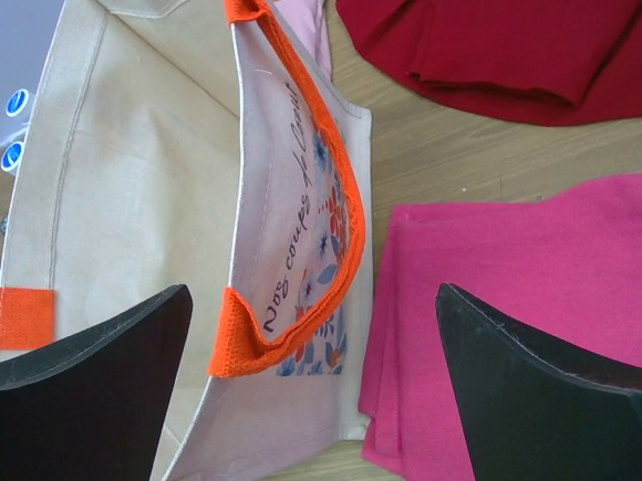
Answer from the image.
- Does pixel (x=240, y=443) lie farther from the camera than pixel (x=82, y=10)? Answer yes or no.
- No
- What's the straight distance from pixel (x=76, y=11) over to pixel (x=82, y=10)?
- 0.4 cm
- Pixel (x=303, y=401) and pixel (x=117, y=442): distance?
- 22.9 cm
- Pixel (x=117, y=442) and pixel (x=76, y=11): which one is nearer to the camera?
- Pixel (x=117, y=442)
